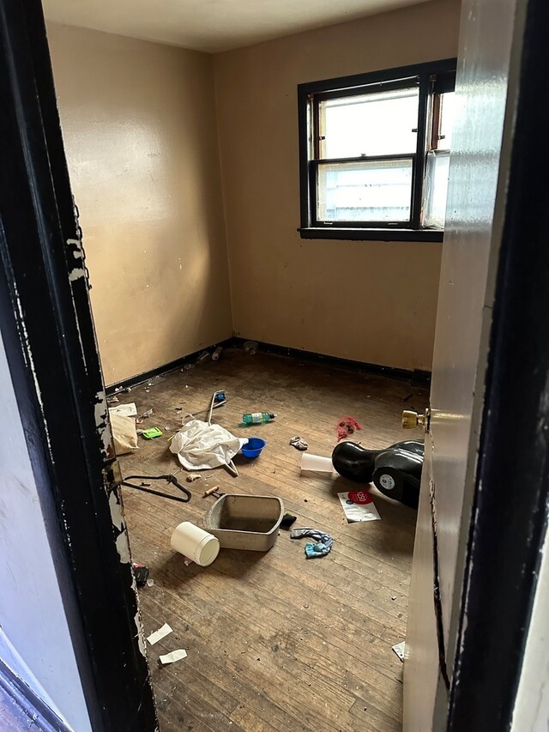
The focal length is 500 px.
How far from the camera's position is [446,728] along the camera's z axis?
0.52 metres

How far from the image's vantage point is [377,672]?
158cm

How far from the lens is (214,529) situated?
2119 millimetres

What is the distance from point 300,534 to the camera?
2.21m

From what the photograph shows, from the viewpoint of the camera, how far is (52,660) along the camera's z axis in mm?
1257

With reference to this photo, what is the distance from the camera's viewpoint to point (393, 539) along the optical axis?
2.17m

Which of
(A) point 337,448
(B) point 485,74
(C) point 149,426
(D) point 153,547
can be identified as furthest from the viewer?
(C) point 149,426

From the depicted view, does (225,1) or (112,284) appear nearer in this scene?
(225,1)

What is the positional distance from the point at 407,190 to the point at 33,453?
3.14 metres

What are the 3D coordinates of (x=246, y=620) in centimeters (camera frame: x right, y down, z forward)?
(-10, 92, 180)

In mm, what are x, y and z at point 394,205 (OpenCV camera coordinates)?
(844, -1131, 3504)

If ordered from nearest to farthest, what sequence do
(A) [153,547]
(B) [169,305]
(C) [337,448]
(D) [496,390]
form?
(D) [496,390] → (A) [153,547] → (C) [337,448] → (B) [169,305]

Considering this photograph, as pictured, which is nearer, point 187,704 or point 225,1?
point 187,704

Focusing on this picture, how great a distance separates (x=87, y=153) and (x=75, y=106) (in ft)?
0.90

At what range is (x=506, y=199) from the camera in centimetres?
35

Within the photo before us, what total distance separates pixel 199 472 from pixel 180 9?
2693 mm

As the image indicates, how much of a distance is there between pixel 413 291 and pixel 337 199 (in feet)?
3.02

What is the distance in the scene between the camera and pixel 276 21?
3219 millimetres

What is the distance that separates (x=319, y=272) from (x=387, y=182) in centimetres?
85

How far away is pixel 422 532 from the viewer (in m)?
1.10

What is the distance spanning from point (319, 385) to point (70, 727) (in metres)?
2.74

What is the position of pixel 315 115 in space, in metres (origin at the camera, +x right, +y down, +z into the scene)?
(0.30, -1.85, 3.67)

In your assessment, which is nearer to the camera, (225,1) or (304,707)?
(304,707)
